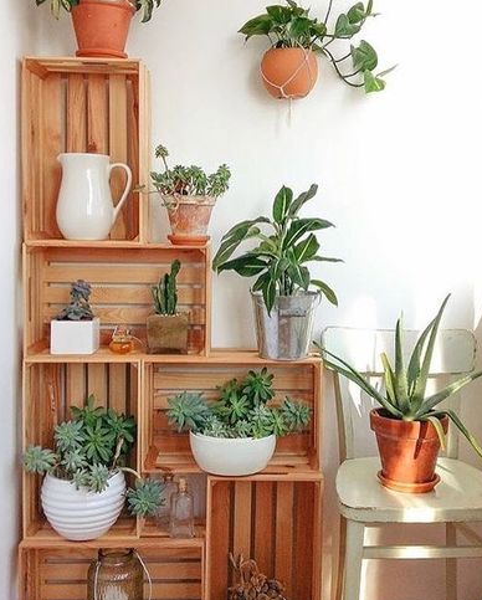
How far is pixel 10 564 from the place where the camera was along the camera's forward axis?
1850mm

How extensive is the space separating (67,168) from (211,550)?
3.95 feet

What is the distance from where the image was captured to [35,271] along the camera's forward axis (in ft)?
6.37

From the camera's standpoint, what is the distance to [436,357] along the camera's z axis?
193 centimetres

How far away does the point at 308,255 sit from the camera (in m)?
1.79

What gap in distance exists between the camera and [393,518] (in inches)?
60.1

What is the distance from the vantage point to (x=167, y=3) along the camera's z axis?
193cm

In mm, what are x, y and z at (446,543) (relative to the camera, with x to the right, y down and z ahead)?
(611, 722, 1961)

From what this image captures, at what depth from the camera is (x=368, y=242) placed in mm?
1986

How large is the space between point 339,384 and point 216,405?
1.19 ft

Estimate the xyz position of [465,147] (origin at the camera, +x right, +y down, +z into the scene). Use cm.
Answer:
(69, -47, 196)

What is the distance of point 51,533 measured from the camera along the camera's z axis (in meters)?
1.86

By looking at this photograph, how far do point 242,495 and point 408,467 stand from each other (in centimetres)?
62

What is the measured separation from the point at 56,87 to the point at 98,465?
109 cm

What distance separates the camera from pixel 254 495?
204 centimetres

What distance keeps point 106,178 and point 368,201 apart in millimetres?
775

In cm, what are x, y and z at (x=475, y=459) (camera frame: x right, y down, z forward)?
(73, 49, 204)

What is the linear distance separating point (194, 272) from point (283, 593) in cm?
99
